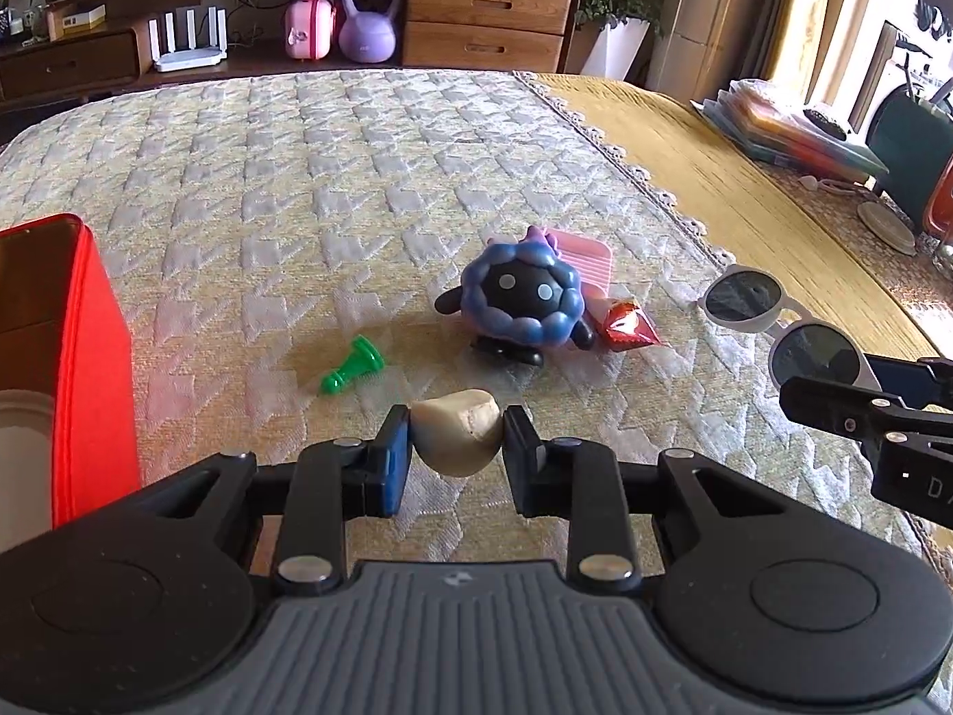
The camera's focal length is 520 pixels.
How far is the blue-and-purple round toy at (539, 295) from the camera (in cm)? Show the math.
Actual size ≈ 4.8 cm
Endpoints: (484, 351), (570, 265)
Size in the image = √((570 - 484)² + (351 - 265)²) = 122 px
Depth = focal length · actual size / size in the image = 520 · 4.8 / 122 = 20.5 cm
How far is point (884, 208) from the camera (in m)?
0.438
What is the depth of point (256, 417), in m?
0.181
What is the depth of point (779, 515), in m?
0.061
